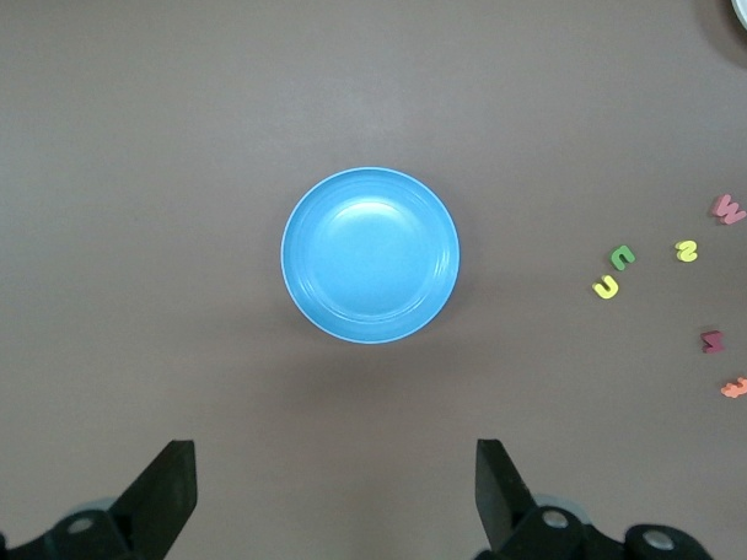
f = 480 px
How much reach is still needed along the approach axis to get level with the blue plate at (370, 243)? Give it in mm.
About 386 mm along the axis.
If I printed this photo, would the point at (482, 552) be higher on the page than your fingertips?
No.
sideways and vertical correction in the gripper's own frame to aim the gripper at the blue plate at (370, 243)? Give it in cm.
The gripper should go 1.3 cm right and 5.9 cm up.
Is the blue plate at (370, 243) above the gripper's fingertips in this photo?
Yes.
